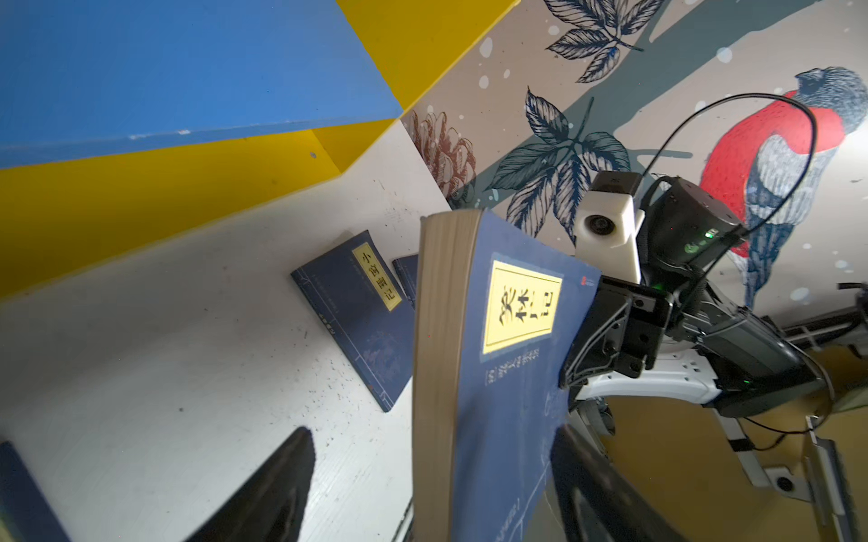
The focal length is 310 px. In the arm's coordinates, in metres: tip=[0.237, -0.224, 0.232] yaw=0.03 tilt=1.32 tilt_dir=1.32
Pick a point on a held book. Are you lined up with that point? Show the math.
Held book: at (511, 375)
Going straight down, the gripper lands at: (429, 440)
Gap right in the image: about 0.038 m
Gap up in the image: about 0.027 m
Image right, in the arm's axes = (cos(yaw), sin(yaw)) = (cos(0.03), sin(0.03)) = (1.000, 0.030)
Image up, in the arm's axes = (-sin(yaw), cos(yaw)) = (-0.030, 1.000)
Move = gap right * image right + gap up * image up = 0.038 * (1.000, 0.030) + 0.027 * (-0.030, 1.000) = (0.037, 0.028) m
Goal = tip + move = (0.237, -0.224) + (0.037, 0.028) = (0.274, -0.196) m
Length of the move = sqrt(0.037^2 + 0.028^2) = 0.046 m
Lined up (within 0.02 m)? 0.046 >= 0.02, so no
